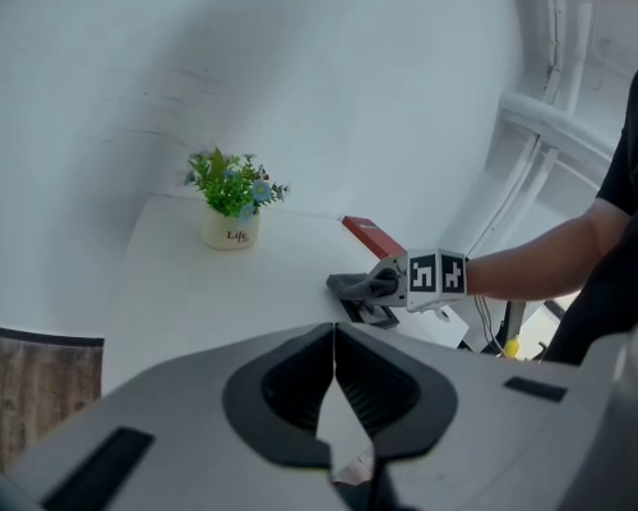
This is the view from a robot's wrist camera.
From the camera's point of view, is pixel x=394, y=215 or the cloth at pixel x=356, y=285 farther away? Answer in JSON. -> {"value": "pixel x=394, y=215"}
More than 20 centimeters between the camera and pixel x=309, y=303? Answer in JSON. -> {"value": true}
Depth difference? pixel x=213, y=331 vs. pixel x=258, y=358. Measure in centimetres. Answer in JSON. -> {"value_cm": 16.6}
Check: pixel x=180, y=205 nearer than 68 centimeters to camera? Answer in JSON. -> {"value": true}
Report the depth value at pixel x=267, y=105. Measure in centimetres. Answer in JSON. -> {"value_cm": 38.2}
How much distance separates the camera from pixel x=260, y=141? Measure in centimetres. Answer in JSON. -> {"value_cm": 43.9}
